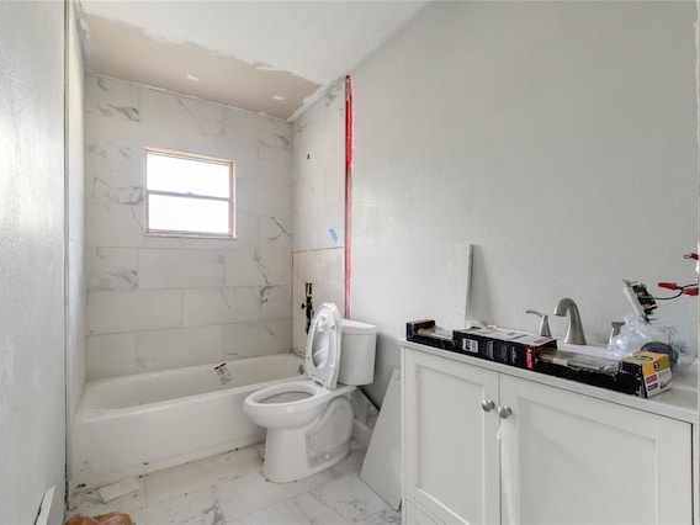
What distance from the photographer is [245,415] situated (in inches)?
89.1

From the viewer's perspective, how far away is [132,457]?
6.38 feet

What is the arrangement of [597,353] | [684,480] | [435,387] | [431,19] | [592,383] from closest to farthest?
[684,480] → [592,383] → [597,353] → [435,387] → [431,19]

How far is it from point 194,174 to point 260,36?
4.34 feet

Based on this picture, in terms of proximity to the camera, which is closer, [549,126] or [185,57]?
[549,126]

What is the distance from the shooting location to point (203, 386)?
109 inches

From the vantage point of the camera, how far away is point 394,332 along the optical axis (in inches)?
84.0

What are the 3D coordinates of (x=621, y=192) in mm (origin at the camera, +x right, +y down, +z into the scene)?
(925, -237, 1142)

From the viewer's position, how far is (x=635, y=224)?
111cm

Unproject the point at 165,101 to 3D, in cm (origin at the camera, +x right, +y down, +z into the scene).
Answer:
(-154, -134, 276)

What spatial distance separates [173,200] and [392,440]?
253 centimetres

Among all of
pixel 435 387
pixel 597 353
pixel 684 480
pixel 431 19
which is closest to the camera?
pixel 684 480

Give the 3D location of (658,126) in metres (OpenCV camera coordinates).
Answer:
(0.98, -0.43, 1.06)

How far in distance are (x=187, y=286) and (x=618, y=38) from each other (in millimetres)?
3007

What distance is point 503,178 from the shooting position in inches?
58.7

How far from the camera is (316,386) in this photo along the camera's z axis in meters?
2.20

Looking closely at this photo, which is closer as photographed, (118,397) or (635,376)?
(635,376)

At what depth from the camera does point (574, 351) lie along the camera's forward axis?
3.41ft

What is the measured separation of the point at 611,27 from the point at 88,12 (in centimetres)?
261

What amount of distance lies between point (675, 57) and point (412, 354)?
4.24 feet

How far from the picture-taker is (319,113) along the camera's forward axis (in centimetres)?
289

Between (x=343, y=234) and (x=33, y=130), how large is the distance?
5.97 feet

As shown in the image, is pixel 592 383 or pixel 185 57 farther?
pixel 185 57
